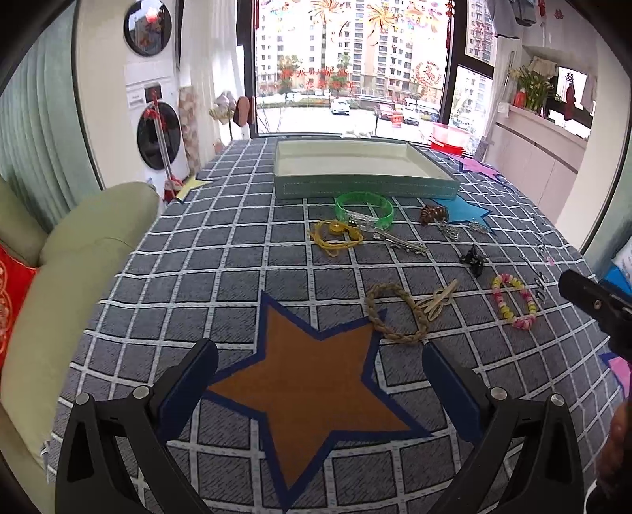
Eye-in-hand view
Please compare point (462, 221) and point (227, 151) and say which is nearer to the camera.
Point (462, 221)
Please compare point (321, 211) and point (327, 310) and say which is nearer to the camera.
Point (327, 310)
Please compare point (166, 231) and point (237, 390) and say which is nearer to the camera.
Point (237, 390)
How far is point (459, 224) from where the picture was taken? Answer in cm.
29.7 centimetres
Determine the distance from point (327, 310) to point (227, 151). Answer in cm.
47.8 centimetres
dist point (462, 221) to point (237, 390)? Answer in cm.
34.2 centimetres
